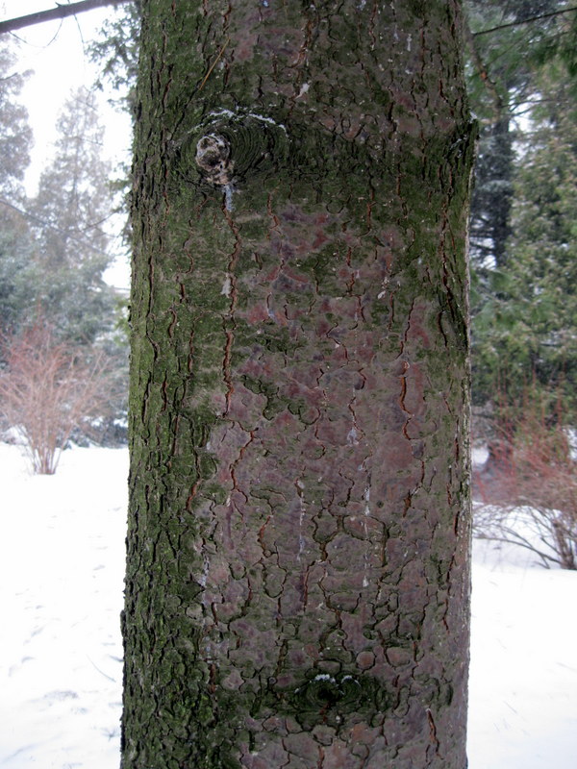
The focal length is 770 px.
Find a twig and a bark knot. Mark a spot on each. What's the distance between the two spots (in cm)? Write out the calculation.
Twig: pixel (213, 63), depth ≈ 76.3 cm
Bark knot: pixel (214, 159), depth ≈ 72.8 cm
Offset across the image ≈ 10.5 cm
Depth offset = 76.3 - 72.8 = 3.5 cm
Distance = √(offset across the image² + depth offset²) = √(10.5² + 3.5²) = 11.1 cm
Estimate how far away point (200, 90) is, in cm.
76.9
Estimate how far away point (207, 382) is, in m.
0.755
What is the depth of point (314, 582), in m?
0.727
